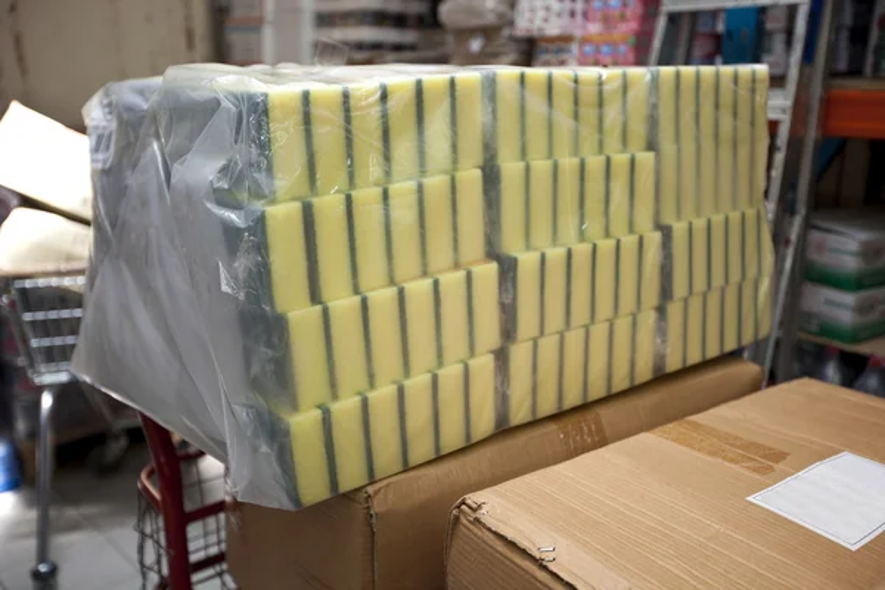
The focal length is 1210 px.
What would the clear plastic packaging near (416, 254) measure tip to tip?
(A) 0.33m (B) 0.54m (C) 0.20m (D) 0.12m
B
